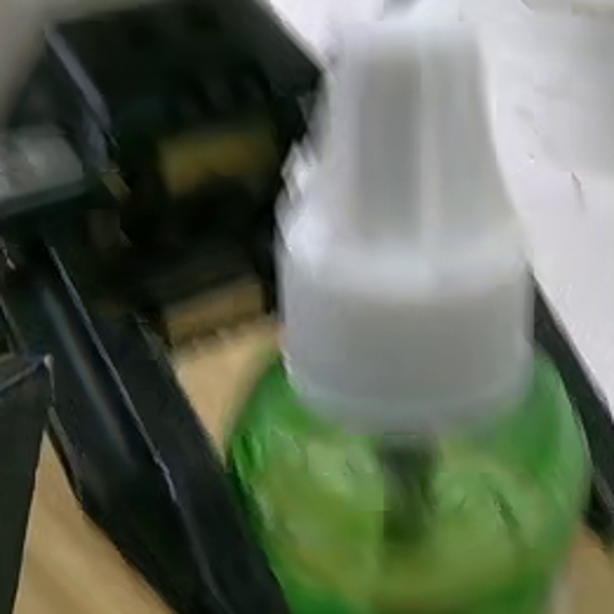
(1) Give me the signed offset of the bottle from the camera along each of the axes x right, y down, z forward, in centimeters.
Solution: (1.5, 1.8, 10.1)
